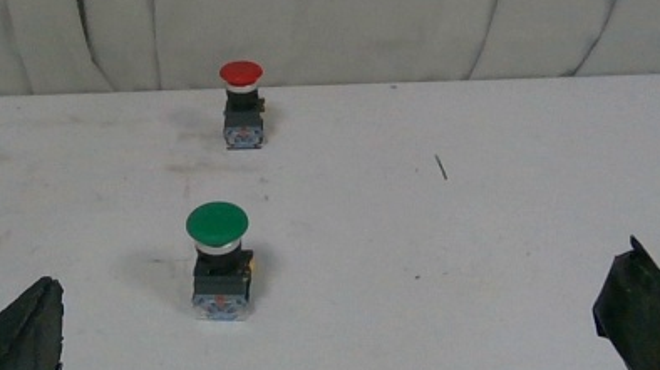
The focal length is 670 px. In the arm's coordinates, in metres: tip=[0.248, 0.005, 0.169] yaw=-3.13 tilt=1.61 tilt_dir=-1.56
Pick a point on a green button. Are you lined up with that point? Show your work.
Green button: pixel (215, 223)
Spot straight below the gripper: below the picture
Offset right in the picture ≈ -0.039 m
Offset up in the picture ≈ 0.263 m
Picture right, in the arm's axes = (cos(yaw), sin(yaw)) = (cos(-3.13), sin(-3.13)) = (-1.000, -0.012)
Picture up, in the arm's axes = (-sin(yaw), cos(yaw)) = (0.012, -1.000)
Move = offset right × picture right + offset up × picture up = -0.039 × (-1.000, -0.012) + 0.263 × (0.012, -1.000) = (0.042, -0.263) m
Goal = tip + move = (0.248, 0.005) + (0.042, -0.263) = (0.290, -0.258) m
Distance to move = √(0.042² + (-0.263)²) = 0.266 m
Lined up (within 0.02 m)? 0.266 ≥ 0.02, so no
